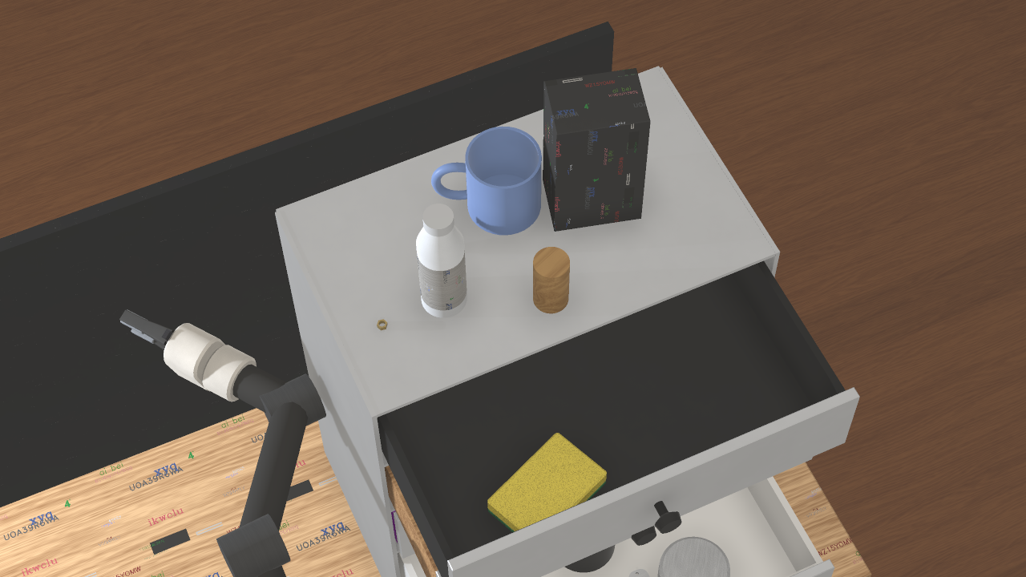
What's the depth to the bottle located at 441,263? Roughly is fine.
around 1.8 metres
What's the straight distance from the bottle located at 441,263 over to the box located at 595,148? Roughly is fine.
around 0.2 metres
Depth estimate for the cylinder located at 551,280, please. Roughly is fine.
around 1.9 metres
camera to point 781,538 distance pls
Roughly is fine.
around 2.2 metres
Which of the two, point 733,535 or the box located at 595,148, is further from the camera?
point 733,535
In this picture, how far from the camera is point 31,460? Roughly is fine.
around 2.8 metres
